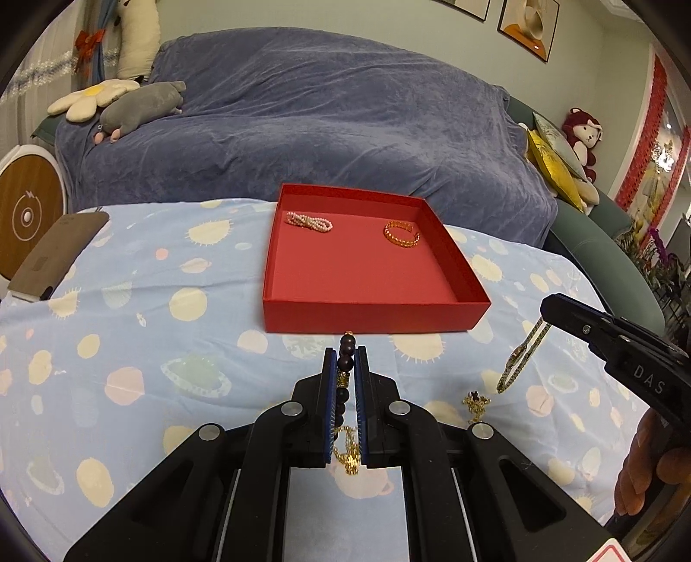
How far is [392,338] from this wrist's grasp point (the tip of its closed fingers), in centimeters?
15.9

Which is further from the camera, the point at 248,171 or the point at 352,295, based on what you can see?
the point at 248,171

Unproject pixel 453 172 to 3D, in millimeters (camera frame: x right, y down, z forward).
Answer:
(385, -429, 851)

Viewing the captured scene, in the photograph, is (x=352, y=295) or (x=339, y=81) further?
(x=339, y=81)

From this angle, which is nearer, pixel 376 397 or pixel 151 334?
pixel 376 397

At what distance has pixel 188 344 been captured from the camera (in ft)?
0.730

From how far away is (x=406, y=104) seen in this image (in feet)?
3.322

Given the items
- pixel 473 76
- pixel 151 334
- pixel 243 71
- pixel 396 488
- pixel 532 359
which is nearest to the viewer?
pixel 396 488

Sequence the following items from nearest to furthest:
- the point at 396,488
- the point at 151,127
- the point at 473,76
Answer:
the point at 396,488
the point at 151,127
the point at 473,76

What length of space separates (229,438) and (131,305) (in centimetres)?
26.7

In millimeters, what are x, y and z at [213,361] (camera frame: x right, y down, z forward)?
(-121, 65, 217)

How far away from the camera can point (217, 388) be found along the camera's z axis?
0.201m

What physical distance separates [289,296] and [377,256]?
0.146 meters

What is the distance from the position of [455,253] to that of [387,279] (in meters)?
0.102

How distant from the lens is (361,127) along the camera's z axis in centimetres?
91.8

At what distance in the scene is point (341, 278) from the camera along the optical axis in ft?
1.084

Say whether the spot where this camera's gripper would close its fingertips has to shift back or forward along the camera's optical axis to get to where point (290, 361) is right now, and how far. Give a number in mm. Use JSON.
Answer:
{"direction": "forward", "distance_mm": 108}

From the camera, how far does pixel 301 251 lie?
13.83 inches

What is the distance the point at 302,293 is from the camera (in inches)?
11.86

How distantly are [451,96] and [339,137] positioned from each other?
83.5 centimetres

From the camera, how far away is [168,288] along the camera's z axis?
0.259 metres

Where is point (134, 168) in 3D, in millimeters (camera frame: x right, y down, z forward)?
(-735, -423, 636)

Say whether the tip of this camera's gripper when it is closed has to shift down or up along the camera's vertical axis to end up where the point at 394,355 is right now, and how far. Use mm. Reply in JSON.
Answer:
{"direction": "down", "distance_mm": 32}

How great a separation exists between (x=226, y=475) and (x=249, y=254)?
0.301 meters

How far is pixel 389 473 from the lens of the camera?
179mm

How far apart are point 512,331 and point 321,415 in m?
0.340

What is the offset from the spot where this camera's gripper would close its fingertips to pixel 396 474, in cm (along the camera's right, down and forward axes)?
(4.1, 11.5, 4.9)
